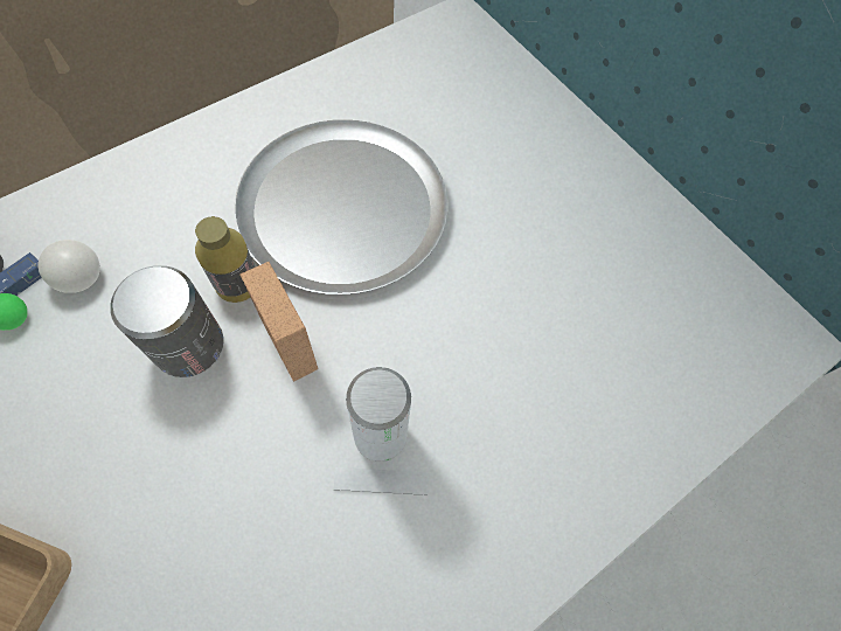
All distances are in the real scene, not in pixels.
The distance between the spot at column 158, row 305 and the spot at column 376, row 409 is 22.3 cm.
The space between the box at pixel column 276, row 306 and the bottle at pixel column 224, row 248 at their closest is 3.4 cm.
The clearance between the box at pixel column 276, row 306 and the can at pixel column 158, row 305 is 4.2 cm.
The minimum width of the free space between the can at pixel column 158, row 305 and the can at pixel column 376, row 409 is 16.3 cm.
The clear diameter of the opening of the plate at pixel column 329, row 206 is 24.8 cm.
